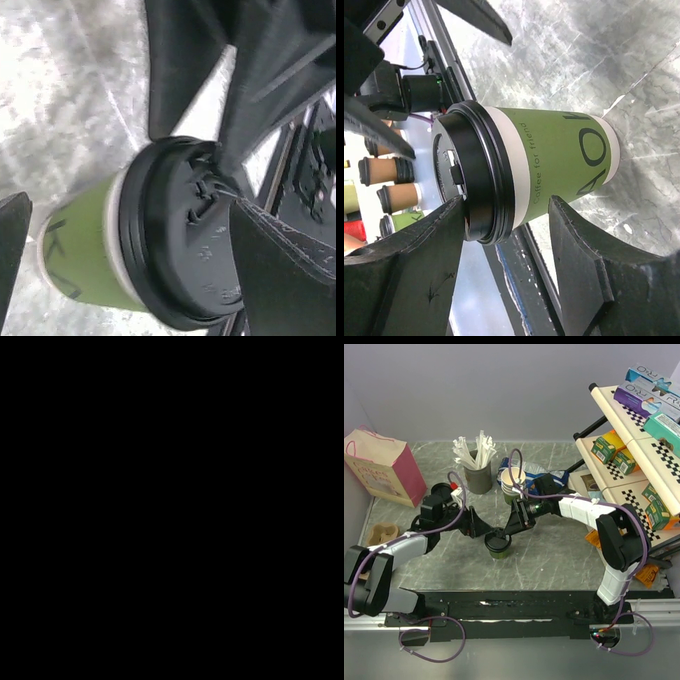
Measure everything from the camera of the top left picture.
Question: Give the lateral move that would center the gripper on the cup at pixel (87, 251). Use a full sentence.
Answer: Measured sideways from the fingers, the position of the cup at pixel (87, 251) is 2.1 centimetres left.

